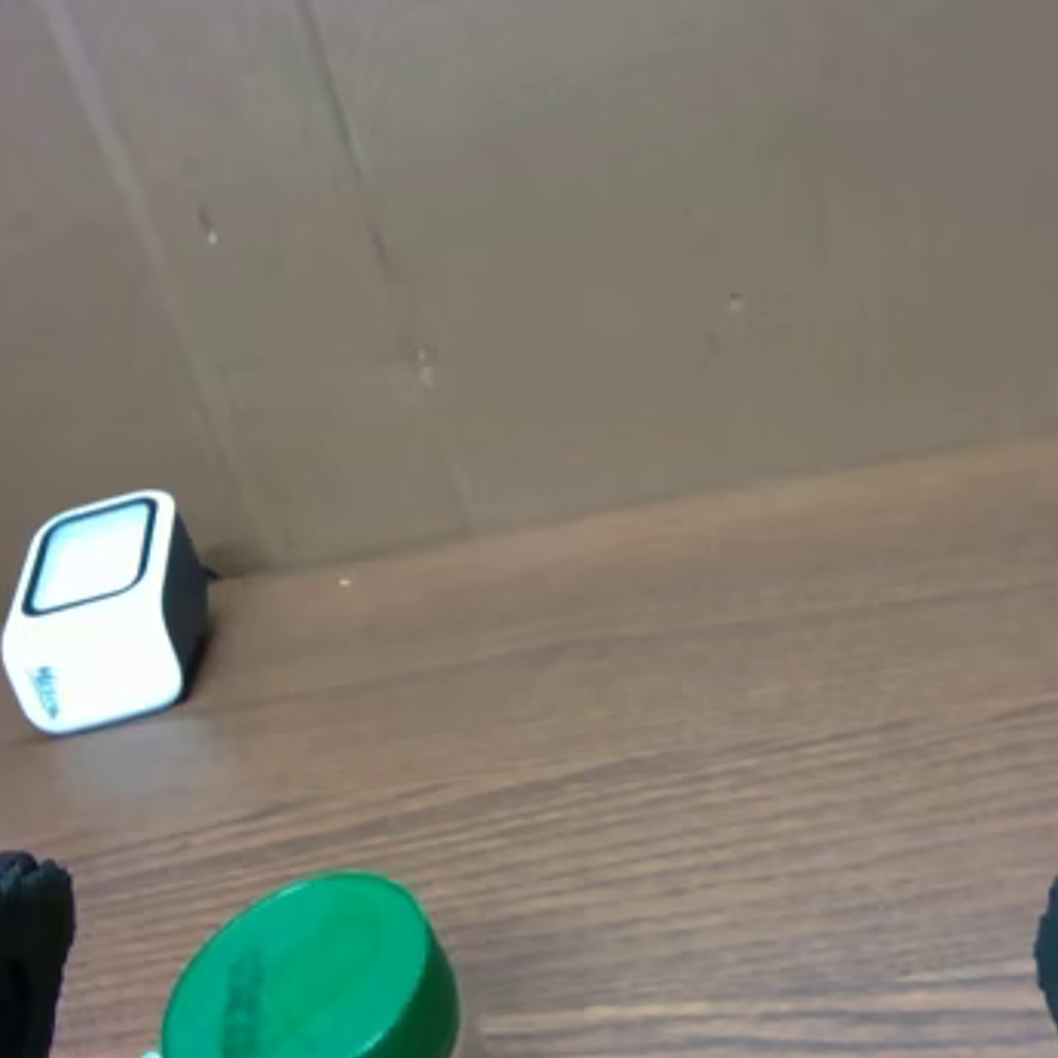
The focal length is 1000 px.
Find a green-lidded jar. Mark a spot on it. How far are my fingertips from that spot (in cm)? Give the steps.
Where the fingertips would meet: pixel (573, 910), depth ≈ 9.5 cm
Green-lidded jar: pixel (316, 1013), depth ≈ 22.3 cm
Forward = object depth − fingertip depth = 22.3 − 9.5 = 12.8 cm
Right of the fingertips ≈ -5.8 cm
Down from the fingertips ≈ 7.1 cm
Total distance = √(forward² + right² + down²) = √(12.8² + (-5.8)² + 7.1²) = 15.7 cm
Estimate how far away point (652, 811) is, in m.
0.380
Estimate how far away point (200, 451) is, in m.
0.654
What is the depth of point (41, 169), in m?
0.574
